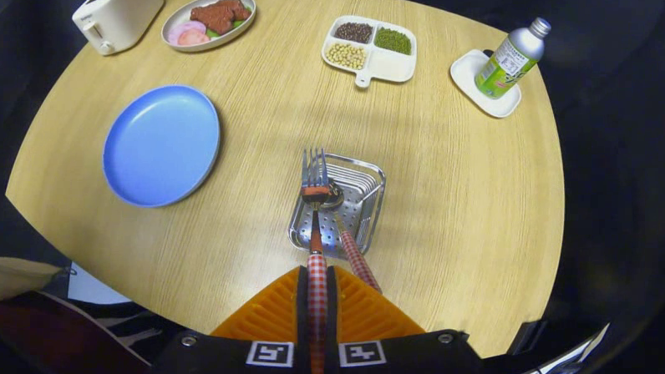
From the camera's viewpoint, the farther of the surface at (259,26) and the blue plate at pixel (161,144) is the surface at (259,26).
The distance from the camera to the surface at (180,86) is 33.6cm.
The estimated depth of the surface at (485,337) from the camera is 30.0cm.
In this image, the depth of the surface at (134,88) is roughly 36.4cm.
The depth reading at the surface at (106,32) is 30.3cm.
